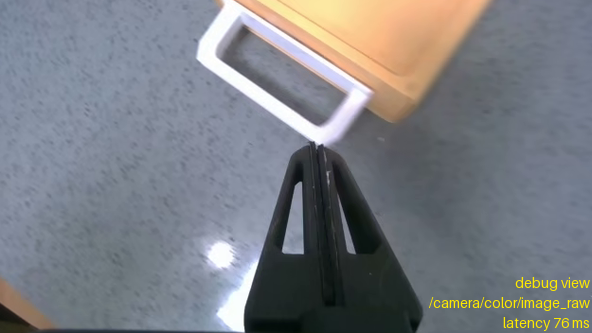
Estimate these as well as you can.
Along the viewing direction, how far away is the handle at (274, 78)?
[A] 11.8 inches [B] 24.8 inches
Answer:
A
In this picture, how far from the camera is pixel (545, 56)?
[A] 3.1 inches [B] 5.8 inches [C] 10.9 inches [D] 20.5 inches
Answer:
C
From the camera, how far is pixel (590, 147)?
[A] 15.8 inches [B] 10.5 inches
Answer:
B
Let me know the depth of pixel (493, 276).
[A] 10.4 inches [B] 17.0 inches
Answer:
A
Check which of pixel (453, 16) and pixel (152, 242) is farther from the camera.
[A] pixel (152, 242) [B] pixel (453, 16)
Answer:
A
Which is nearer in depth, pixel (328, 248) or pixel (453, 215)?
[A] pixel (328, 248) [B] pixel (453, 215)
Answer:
A
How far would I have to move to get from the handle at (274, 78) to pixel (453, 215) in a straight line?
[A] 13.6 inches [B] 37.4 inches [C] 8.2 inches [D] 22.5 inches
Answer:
C
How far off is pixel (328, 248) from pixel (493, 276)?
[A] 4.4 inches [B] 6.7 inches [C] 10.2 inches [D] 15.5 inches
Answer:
C
